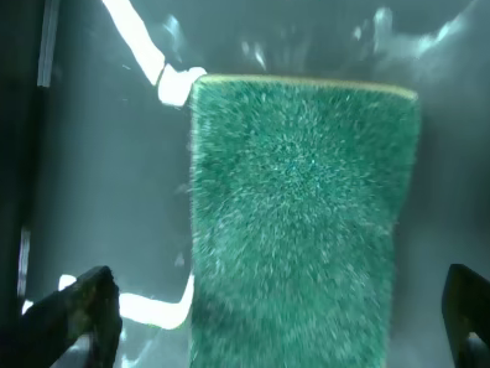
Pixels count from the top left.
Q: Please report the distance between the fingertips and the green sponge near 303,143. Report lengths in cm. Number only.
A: 3.5
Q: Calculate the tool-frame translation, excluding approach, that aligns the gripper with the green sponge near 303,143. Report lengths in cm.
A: right: 0.6 and up: 3.1
